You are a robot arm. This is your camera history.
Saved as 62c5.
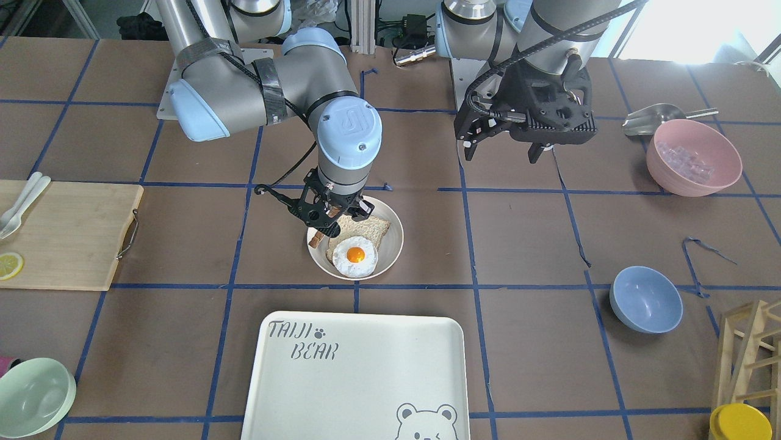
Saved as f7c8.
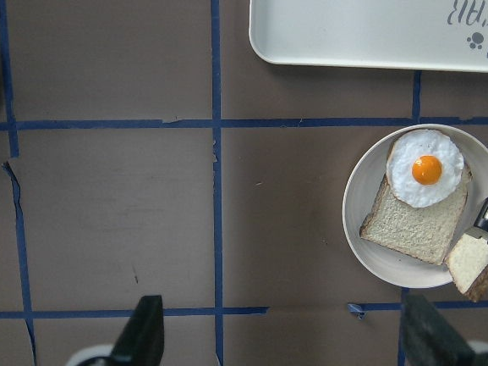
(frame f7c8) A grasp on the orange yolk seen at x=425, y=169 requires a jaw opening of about 3.3 centimeters.
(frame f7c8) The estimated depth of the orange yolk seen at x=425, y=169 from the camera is 44.4 centimeters.
